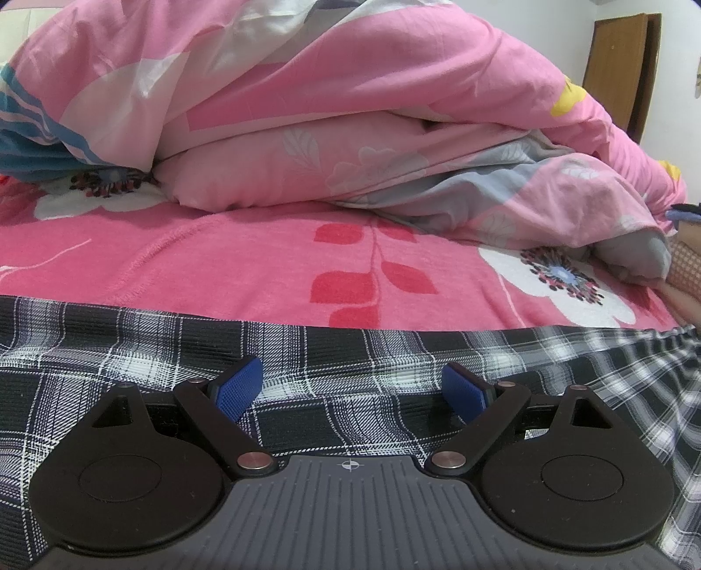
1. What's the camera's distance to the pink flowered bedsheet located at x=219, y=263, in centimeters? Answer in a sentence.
The range from the camera to the pink flowered bedsheet located at x=219, y=263 is 22.6 cm.
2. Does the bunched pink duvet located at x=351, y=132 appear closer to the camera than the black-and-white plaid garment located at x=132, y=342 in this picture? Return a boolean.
False
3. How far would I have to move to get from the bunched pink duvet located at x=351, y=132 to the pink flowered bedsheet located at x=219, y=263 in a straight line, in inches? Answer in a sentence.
The distance separating the bunched pink duvet located at x=351, y=132 and the pink flowered bedsheet located at x=219, y=263 is roughly 6.8 in.
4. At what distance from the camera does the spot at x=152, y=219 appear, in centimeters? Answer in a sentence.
Along the camera's viewing axis, the spot at x=152, y=219 is 26.3 cm out.
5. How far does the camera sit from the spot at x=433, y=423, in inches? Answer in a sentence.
The camera sees the spot at x=433, y=423 at a depth of 5.5 in.
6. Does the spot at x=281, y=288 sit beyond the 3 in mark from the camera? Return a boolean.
True
